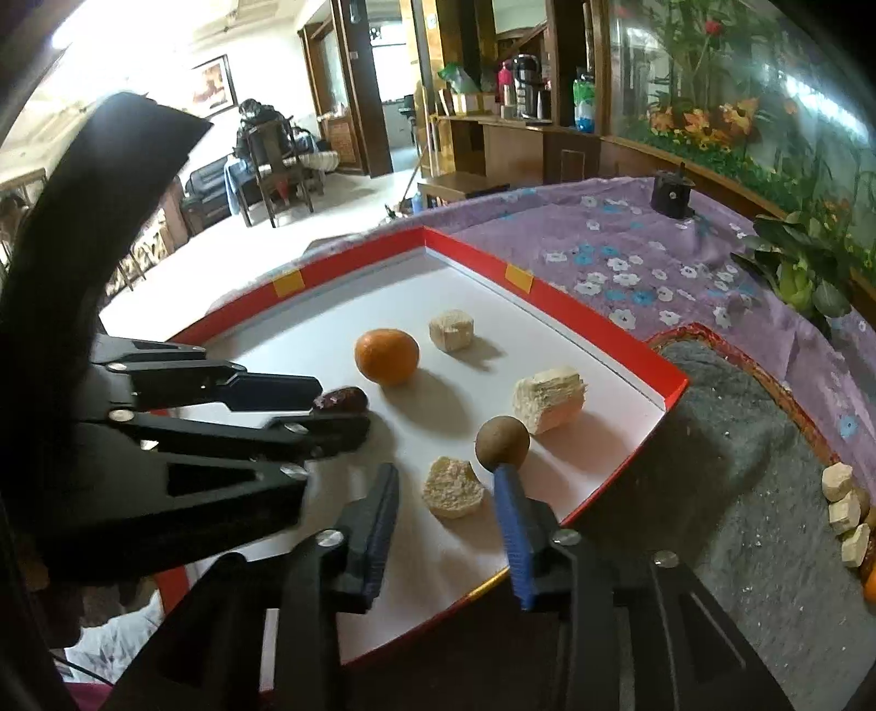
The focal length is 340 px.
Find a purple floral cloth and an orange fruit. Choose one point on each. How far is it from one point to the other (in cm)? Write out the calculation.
Purple floral cloth: at (652, 272), depth ≈ 26.6 cm
Orange fruit: at (387, 354), depth ≈ 16.6 cm
Offset across the image ≈ 24.9 cm
Depth offset = 26.6 - 16.6 = 10.0 cm
Distance = √(offset across the image² + depth offset²) = √(24.9² + 10.0²) = 26.8 cm
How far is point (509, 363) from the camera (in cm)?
19.3
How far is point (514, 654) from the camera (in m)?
0.101
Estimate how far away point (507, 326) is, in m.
0.217
